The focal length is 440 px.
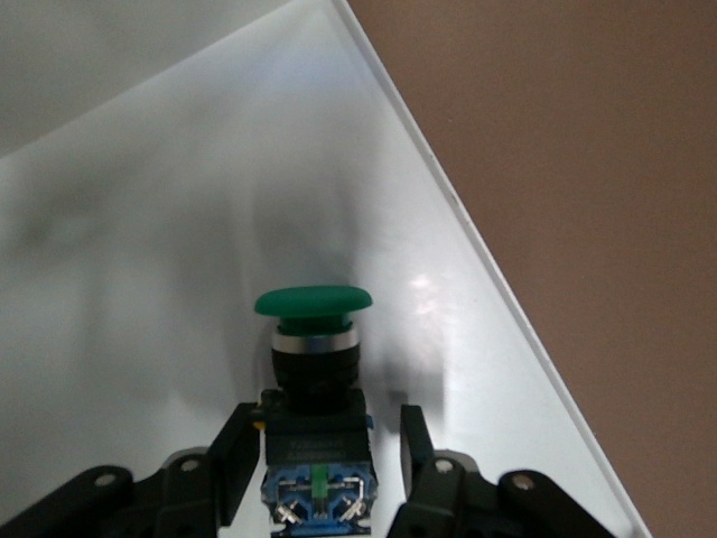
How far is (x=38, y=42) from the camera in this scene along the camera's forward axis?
0.432ft

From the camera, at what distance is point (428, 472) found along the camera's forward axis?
0.371 feet

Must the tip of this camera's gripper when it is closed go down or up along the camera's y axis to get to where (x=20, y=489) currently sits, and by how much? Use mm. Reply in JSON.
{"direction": "down", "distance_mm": 26}

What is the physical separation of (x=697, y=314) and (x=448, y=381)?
171 mm

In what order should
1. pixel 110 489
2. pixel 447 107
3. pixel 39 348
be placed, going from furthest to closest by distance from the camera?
1. pixel 447 107
2. pixel 39 348
3. pixel 110 489

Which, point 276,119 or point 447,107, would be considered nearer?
point 276,119

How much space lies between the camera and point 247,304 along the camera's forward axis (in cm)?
17.1

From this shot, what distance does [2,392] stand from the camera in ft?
0.548

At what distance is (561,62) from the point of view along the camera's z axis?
0.786 feet

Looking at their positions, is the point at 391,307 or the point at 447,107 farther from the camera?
the point at 447,107

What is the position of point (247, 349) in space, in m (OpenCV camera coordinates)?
(-0.045, 0.031, 0.172)

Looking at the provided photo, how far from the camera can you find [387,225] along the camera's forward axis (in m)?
0.174

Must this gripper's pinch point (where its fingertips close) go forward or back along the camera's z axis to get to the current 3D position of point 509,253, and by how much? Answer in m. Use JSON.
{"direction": "forward", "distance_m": 0.068}

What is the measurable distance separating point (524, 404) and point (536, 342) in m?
0.026

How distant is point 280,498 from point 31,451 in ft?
0.349

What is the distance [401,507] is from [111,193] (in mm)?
153

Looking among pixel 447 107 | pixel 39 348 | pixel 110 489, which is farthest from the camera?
pixel 447 107

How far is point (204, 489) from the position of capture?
0.106m

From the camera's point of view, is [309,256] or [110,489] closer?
[110,489]

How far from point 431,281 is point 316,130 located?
2.99 inches

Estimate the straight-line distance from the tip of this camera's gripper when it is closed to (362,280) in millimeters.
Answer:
58

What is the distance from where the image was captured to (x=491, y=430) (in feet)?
0.580

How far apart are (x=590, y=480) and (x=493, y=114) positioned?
0.184 metres

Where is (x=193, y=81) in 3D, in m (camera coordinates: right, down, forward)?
(-0.066, -0.074, 0.168)

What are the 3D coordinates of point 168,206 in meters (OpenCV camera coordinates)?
(-0.075, -0.025, 0.169)

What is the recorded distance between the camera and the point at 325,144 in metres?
0.172

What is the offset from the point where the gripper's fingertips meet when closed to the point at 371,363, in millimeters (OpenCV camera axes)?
(15, -22, 11)
